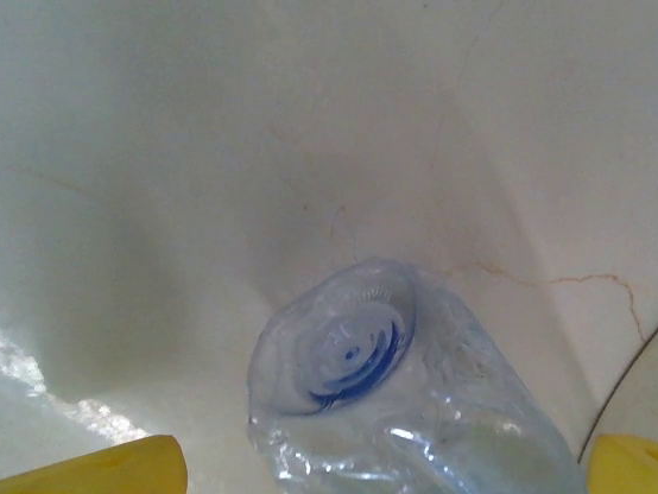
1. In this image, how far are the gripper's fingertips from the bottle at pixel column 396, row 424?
20 mm.
